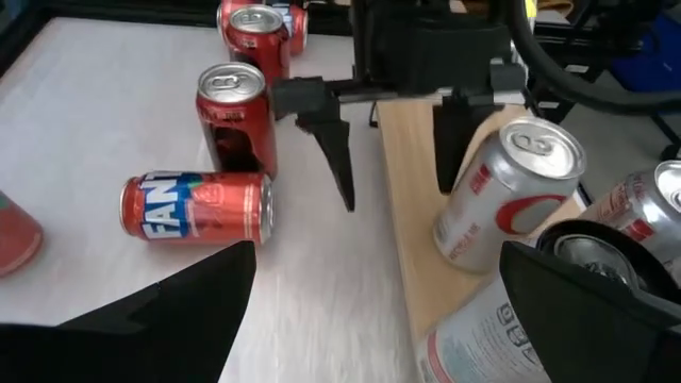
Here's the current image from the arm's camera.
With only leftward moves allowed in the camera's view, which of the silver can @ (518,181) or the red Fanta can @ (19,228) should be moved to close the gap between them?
the silver can

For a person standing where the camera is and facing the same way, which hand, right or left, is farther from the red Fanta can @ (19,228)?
right

